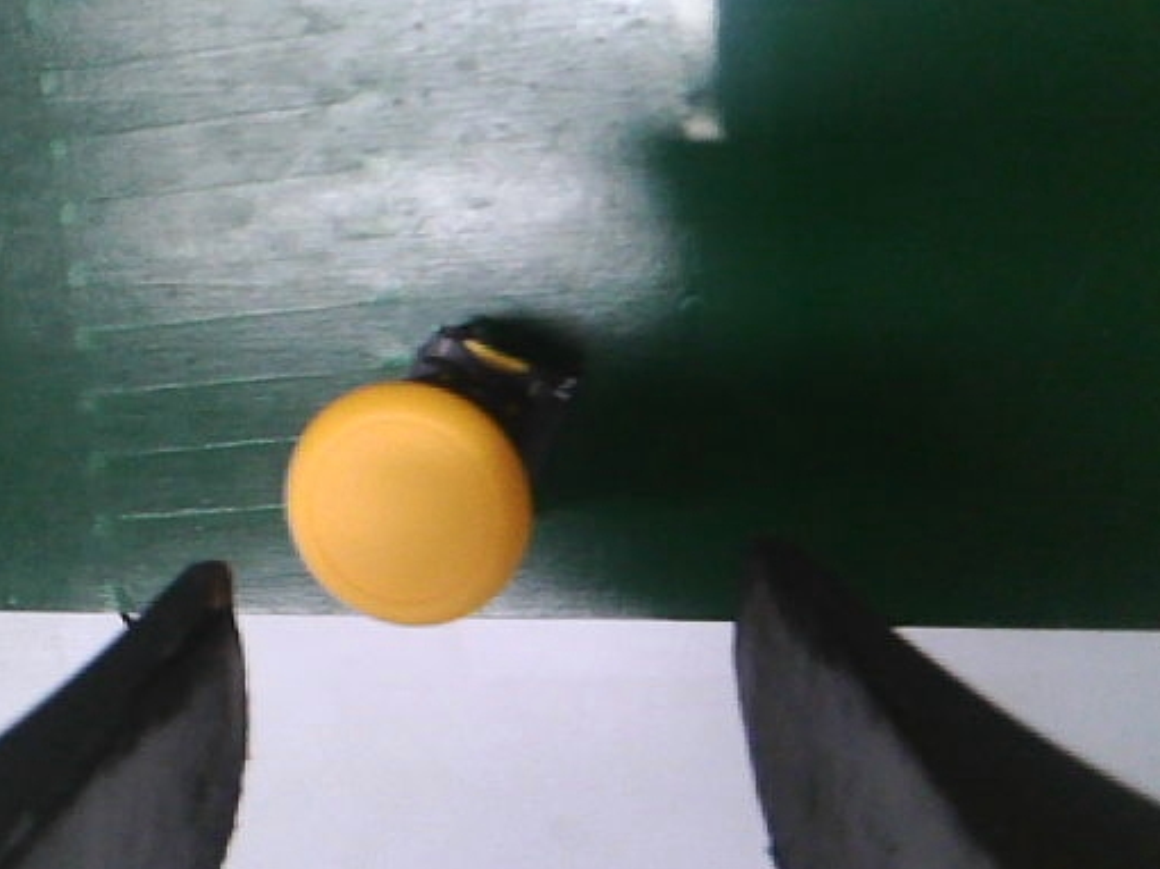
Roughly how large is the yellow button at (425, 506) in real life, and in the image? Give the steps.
Real size ≈ 4.2 cm
Edge pixels: (288, 472), (529, 532)
Size in the image = sqrt((529 - 288)^2 + (532 - 472)^2) = 248 px
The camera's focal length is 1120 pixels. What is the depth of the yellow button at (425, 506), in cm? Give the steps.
Depth = focal length * real size / size in the image = 1120 * 4.2 / 248 = 19.0 cm
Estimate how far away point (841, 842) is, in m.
0.089
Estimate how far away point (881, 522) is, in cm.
22.7
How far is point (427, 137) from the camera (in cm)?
23.2
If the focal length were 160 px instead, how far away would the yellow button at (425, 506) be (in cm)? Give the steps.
Depth = focal length * real size / size in the image = 160 * 4.2 / 248 = 2.7 cm
